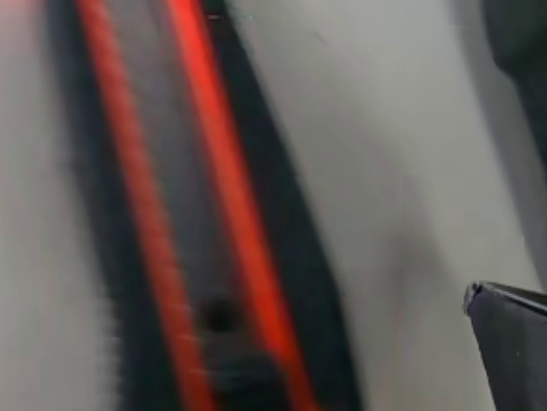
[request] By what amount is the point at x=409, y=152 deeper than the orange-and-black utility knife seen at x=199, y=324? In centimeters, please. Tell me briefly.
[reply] Just about 3.0 centimetres.
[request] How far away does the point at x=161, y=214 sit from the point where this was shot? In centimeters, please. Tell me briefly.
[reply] That's 10.1 centimetres.
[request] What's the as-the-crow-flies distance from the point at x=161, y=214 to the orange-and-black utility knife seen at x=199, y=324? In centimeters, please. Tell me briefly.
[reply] roughly 1.6 centimetres
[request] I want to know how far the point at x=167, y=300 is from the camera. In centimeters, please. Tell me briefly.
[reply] About 9.8 centimetres.
